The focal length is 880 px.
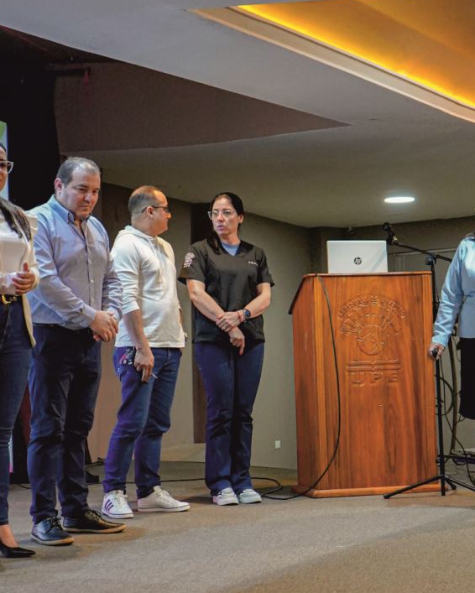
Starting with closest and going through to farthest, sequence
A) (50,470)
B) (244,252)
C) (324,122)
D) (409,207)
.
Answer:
(50,470) → (244,252) → (324,122) → (409,207)

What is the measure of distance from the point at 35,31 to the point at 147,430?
185 centimetres

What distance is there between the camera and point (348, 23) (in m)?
4.44

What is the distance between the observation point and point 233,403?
4339 mm

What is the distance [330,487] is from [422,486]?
47 cm

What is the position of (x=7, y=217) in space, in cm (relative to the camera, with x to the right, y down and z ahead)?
(-78, -27, 299)

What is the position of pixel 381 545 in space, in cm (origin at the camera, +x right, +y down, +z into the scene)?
(50, 86, 307)

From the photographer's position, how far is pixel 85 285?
3293mm

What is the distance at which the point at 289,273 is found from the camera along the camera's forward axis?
9199 millimetres

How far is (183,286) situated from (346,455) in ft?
12.1

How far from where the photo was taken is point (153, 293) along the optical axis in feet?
13.1

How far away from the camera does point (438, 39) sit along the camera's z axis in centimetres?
503

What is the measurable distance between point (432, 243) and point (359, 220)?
818 millimetres

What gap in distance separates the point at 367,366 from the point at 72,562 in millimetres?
2114

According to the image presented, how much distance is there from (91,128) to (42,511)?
331 cm

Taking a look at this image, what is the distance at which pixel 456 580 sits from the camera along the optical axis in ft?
8.30

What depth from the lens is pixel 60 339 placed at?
125 inches

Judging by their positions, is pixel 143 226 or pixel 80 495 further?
pixel 143 226

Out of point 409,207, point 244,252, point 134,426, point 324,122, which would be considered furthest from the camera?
point 409,207

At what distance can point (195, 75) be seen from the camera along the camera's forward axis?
14.9 ft

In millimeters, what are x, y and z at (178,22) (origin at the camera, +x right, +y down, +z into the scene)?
(-256, -1185, 3768)

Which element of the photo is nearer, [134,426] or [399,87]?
[134,426]

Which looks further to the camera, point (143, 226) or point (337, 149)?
point (337, 149)
